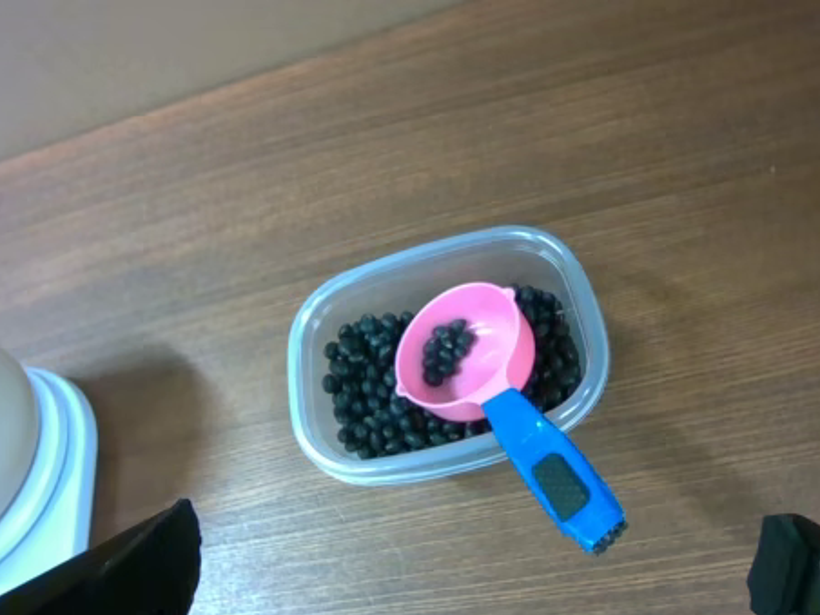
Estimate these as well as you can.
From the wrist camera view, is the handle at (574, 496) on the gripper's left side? no
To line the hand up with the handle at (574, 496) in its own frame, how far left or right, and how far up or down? right 3.4 centimeters / down 8.3 centimeters
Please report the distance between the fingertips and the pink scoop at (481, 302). 23.3 centimeters
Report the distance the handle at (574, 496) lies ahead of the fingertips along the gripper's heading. 10.8 centimeters
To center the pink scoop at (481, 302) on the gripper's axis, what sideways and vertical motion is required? left 0.4 centimeters / down 5.1 centimeters
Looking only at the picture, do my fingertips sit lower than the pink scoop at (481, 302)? yes
